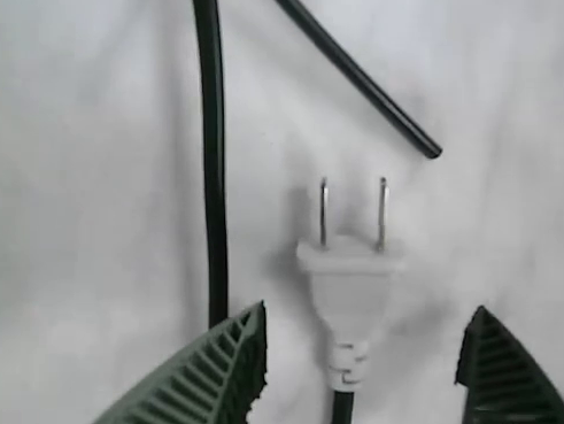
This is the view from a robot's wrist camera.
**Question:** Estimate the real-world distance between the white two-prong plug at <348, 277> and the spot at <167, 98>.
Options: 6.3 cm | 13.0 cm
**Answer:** 6.3 cm

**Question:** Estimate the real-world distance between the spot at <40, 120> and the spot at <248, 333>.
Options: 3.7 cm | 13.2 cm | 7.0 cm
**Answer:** 7.0 cm

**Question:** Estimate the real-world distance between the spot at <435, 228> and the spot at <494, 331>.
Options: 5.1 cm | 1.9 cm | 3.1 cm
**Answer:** 3.1 cm

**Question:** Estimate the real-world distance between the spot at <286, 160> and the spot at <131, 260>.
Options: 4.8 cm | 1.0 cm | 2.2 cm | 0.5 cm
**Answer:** 4.8 cm

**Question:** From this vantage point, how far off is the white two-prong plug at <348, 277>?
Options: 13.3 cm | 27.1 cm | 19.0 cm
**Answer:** 13.3 cm

